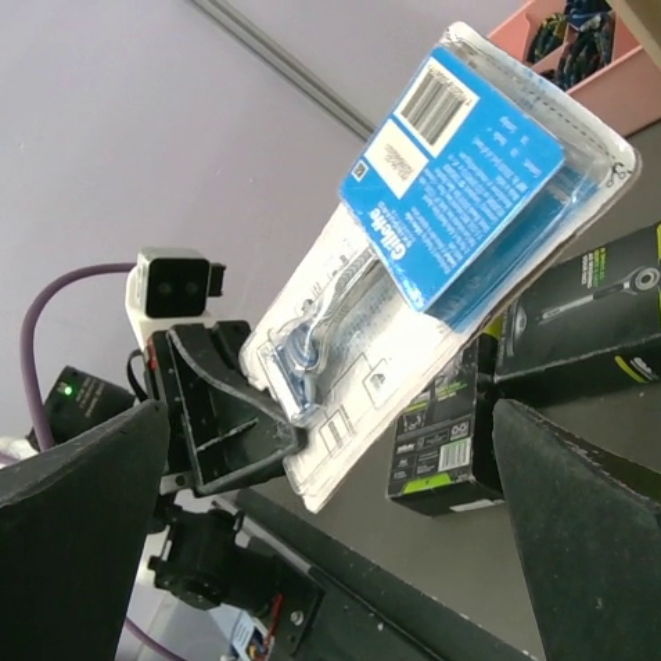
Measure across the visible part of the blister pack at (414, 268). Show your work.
True span ≈ 16.8 cm
Edge pixels: (295, 423), (554, 87)
Apparent span = √((554 − 295)² + (423 − 87)²) = 424 px
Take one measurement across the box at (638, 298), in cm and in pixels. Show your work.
True span ≈ 10.6 cm
Edge pixels: (626, 237), (654, 379)
Apparent span = √((654 − 626)² + (379 − 237)²) = 145 px
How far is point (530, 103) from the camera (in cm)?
18.6
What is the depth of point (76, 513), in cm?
9.7
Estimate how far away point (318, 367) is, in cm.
25.0
